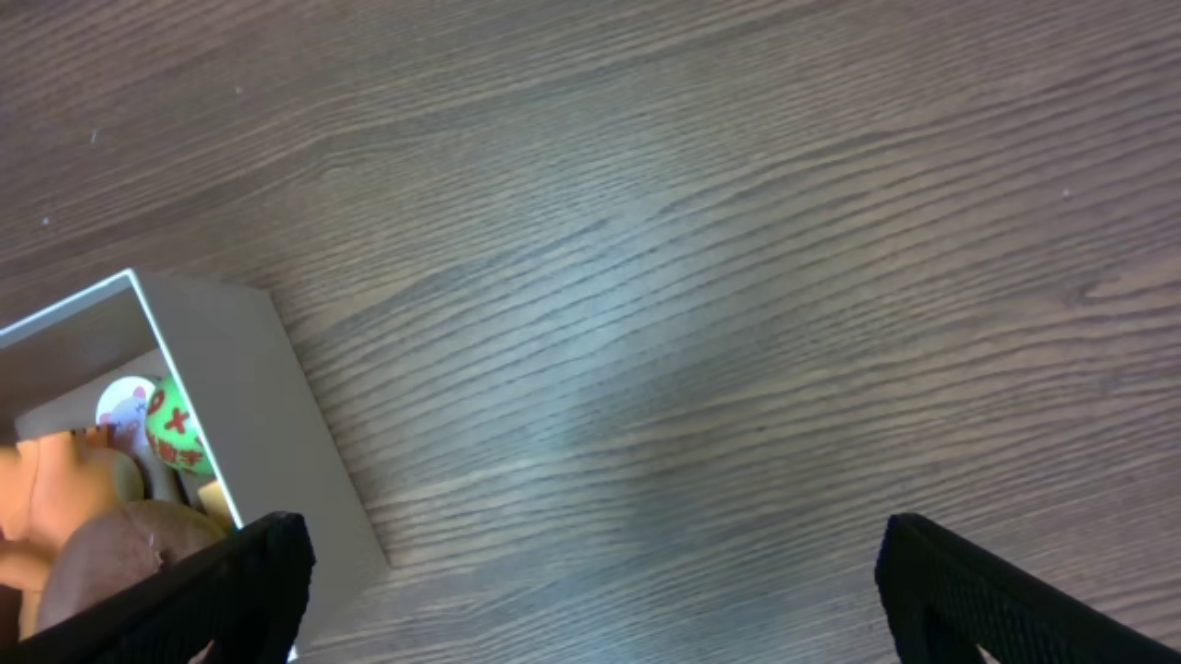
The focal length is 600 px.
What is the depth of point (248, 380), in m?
0.305
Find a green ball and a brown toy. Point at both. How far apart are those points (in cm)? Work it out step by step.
Green ball: pixel (170, 426), depth ≈ 29.7 cm
Brown toy: pixel (67, 478), depth ≈ 30.3 cm
Difference in the image plane ≈ 6.3 cm
Depth difference = 30.3 − 29.7 = 0.6 cm
Total distance = √(difference in the image plane² + depth difference²) = √(6.3² + 0.6²) = 6.3 cm
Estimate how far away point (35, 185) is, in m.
0.380
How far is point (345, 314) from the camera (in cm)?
36.2
